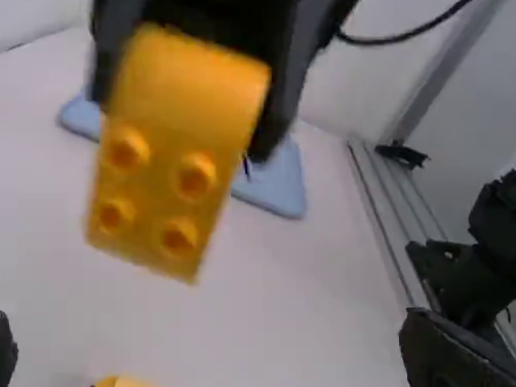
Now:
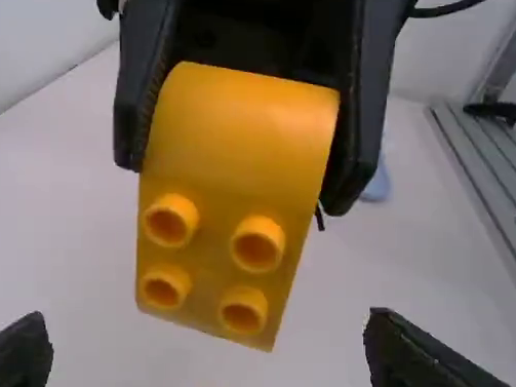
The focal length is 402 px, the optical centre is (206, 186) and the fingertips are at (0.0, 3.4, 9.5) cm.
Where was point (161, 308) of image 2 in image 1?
[109, 233]
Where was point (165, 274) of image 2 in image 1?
[117, 202]
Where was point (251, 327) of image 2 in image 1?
[181, 252]
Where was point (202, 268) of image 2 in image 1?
[147, 197]
